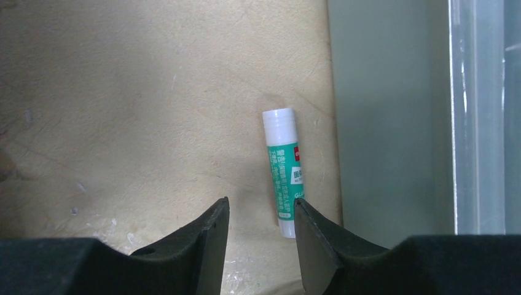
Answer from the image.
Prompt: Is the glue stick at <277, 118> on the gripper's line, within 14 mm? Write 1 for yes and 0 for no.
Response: 0

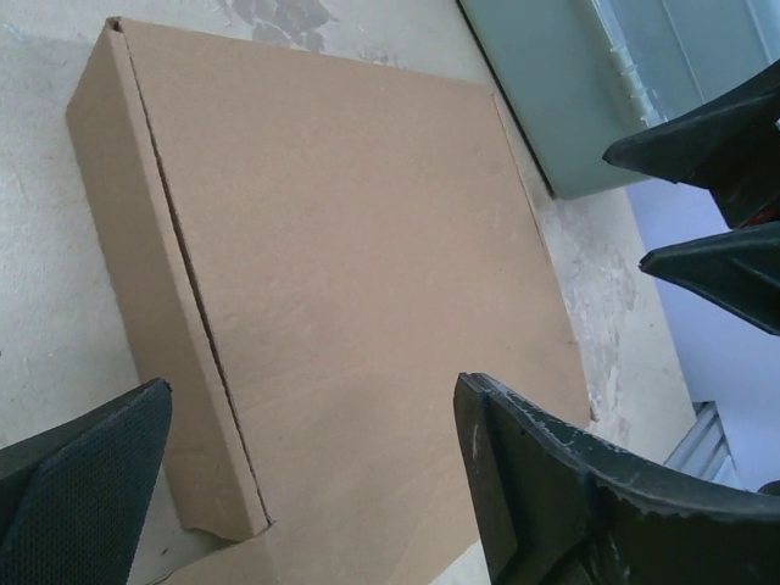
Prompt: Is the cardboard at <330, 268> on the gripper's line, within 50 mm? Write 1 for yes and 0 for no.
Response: 1

